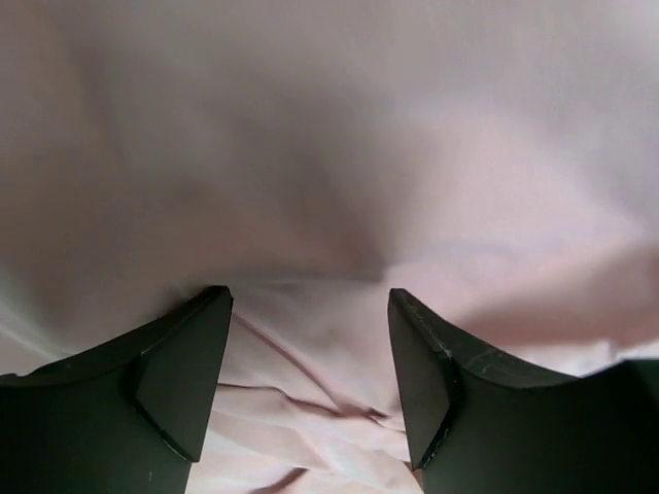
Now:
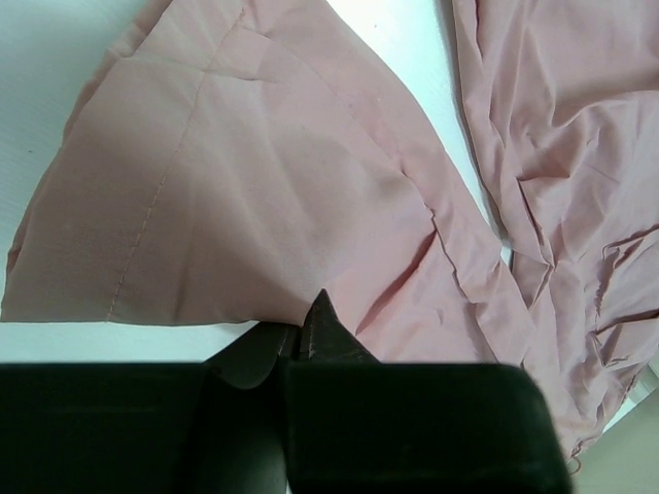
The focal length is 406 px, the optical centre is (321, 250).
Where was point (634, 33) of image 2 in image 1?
out of view
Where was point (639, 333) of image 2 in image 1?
out of view
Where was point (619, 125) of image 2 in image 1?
out of view
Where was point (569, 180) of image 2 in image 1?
out of view
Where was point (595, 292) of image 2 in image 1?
out of view
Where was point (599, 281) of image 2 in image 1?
out of view
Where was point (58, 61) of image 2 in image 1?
out of view
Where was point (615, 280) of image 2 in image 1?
out of view
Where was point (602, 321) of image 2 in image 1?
out of view
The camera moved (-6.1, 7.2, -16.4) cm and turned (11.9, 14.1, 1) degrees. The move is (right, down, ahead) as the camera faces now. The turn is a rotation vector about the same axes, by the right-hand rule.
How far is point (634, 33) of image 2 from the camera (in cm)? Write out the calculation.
Same point in image 1: out of view, so can't triangulate
Depth by eye: about 31.1 cm
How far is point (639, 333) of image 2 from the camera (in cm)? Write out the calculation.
Same point in image 1: out of view, so can't triangulate
Depth by eye: about 50.5 cm
